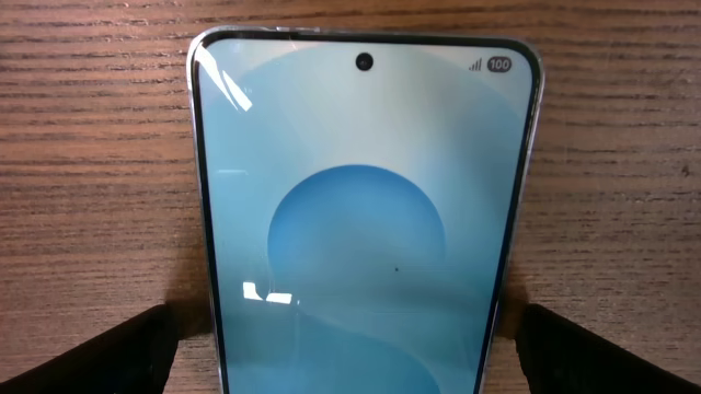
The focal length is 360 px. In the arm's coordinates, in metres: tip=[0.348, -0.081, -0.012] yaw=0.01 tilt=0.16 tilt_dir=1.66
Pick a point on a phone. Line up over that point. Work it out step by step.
Phone: pixel (364, 127)
Going straight down, the gripper lands at: (347, 321)
Offset right in the picture ≈ 0.004 m
Offset up in the picture ≈ 0.052 m
Picture right, in the arm's axes = (cos(yaw), sin(yaw)) = (cos(0.01), sin(0.01)) = (1.000, 0.010)
Picture up, in the arm's axes = (-sin(yaw), cos(yaw)) = (-0.010, 1.000)
Move = offset right · picture right + offset up · picture up = 0.004 · (1.000, 0.010) + 0.052 · (-0.010, 1.000) = (0.003, 0.052) m
Target = tip + move = (0.348, -0.081) + (0.003, 0.052) = (0.351, -0.029) m
Distance to move = √(0.003² + 0.052²) = 0.052 m
Lined up to begin with (within 0.02 m)? 0.052 ≥ 0.02, so no
